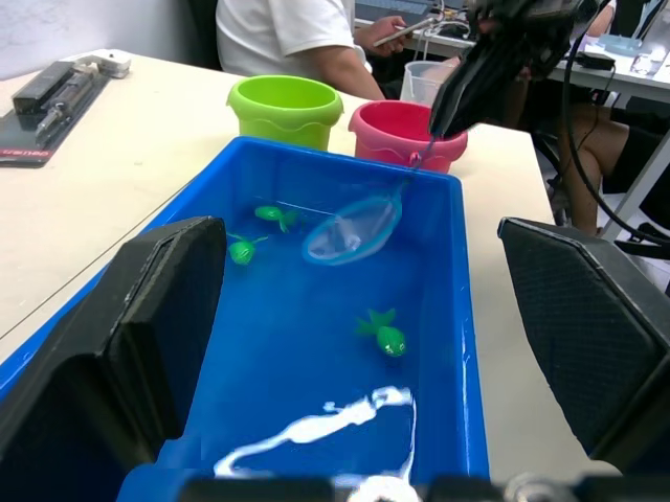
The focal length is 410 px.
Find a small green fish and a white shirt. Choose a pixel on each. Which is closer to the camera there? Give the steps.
Small green fish: at (243, 250), depth ~ 32.0 cm
White shirt: at (262, 33), depth ~ 86.6 cm
Comparison: 32.0 < 86.6
Closer: small green fish
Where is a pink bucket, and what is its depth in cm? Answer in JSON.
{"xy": [387, 145], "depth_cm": 35.3}
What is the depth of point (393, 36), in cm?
106.5
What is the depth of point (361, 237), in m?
0.34
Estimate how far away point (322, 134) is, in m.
0.41
